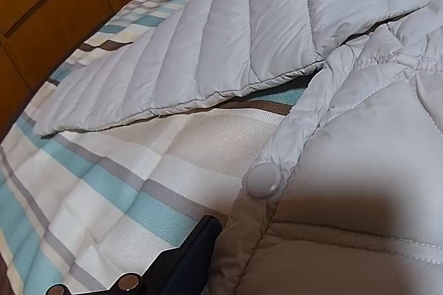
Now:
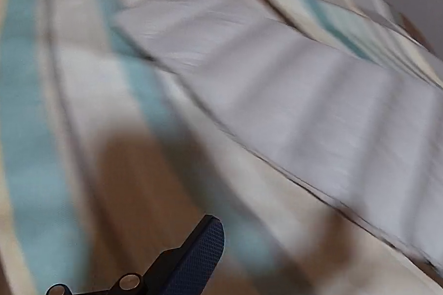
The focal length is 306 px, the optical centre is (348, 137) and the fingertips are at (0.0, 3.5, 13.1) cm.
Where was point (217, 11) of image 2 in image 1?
[78, 79]
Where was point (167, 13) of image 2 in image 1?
[53, 105]
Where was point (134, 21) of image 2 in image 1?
[42, 125]
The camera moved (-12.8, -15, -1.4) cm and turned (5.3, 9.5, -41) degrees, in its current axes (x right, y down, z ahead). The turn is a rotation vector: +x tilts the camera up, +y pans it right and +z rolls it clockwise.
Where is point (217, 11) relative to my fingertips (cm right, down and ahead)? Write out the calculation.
Same point in image 1: (78, 79)
Lens distortion: too large to triangulate
Depth by eye ≈ 24.1 cm
Right of the camera ≈ -11.8 cm
Down from the camera ≈ -11.4 cm
Offset = (right, down, depth) - fingertips = (-11.8, -11.4, 24.1) - (0.0, 3.5, 13.1) = (-11.8, -14.9, 11.0) cm
Between the fingers? no
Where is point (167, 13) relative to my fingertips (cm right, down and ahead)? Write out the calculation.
Same point in image 1: (53, 105)
Lens distortion: too large to triangulate
Depth by eye ≈ 21.0 cm
Right of the camera ≈ -15.3 cm
Down from the camera ≈ -10.5 cm
Offset = (right, down, depth) - fingertips = (-15.3, -10.5, 21.0) - (0.0, 3.5, 13.1) = (-15.3, -14.0, 7.9) cm
Between the fingers? no
